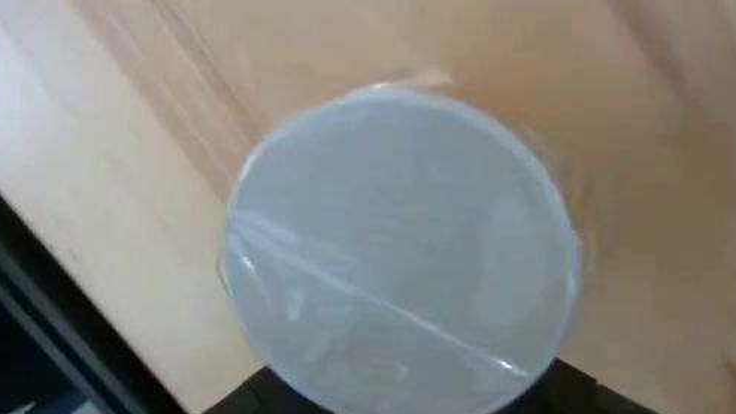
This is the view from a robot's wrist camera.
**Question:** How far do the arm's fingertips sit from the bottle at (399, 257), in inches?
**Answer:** Close to 2.2 inches.

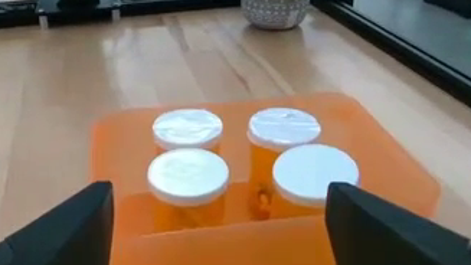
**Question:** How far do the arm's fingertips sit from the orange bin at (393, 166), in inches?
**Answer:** Close to 7.7 inches.

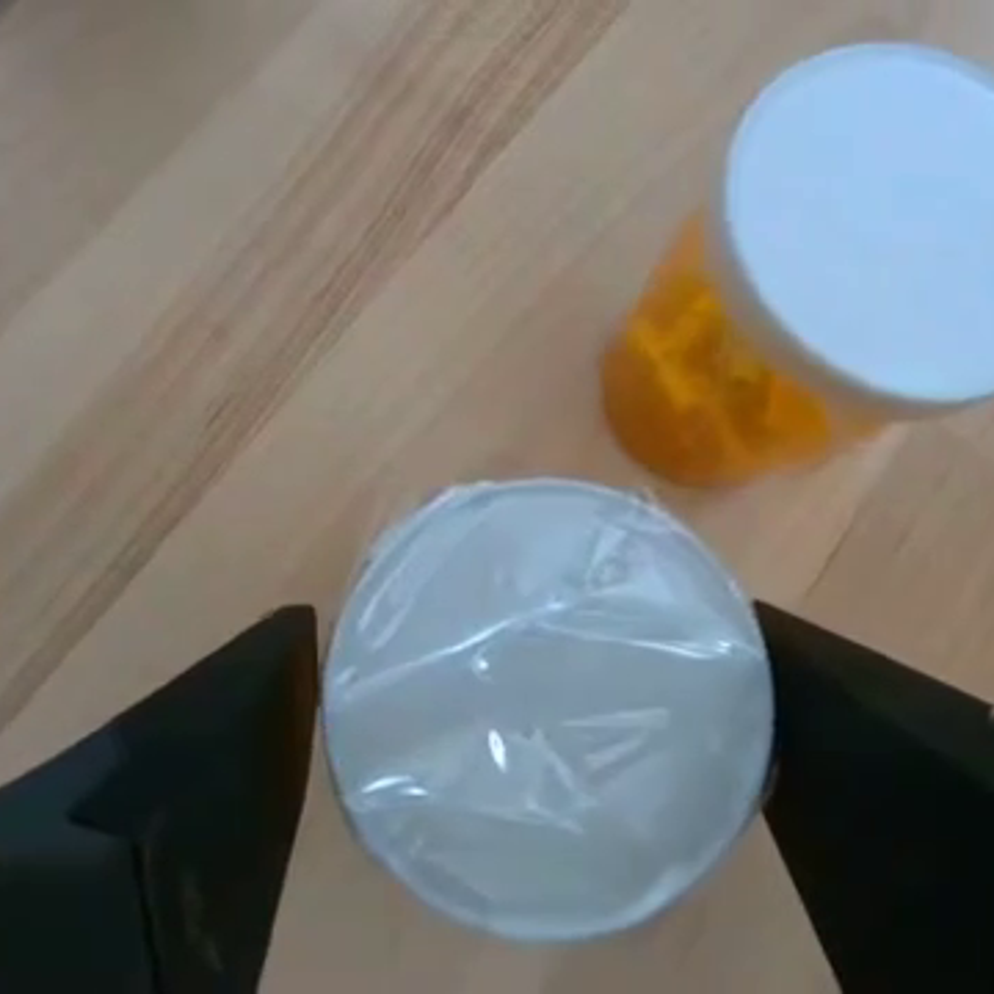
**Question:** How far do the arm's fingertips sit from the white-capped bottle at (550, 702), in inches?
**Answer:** Close to 0.7 inches.

